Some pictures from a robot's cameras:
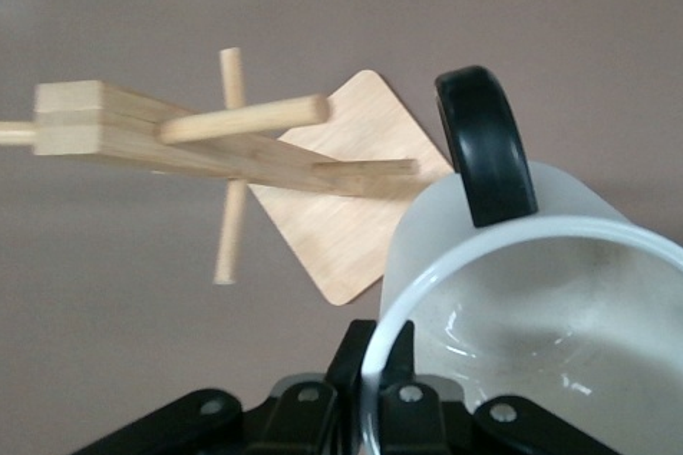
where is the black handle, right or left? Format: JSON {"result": "right"}
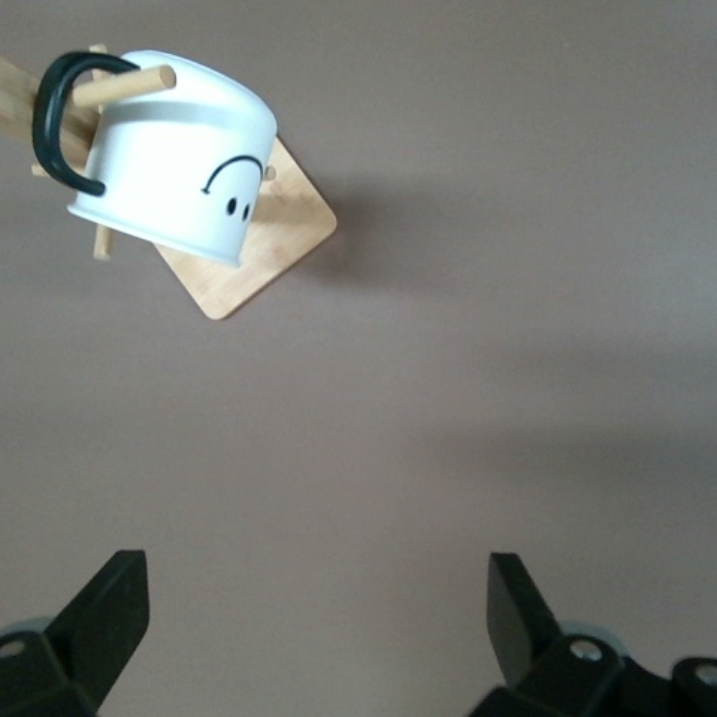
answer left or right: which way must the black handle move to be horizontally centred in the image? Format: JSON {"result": "right"}
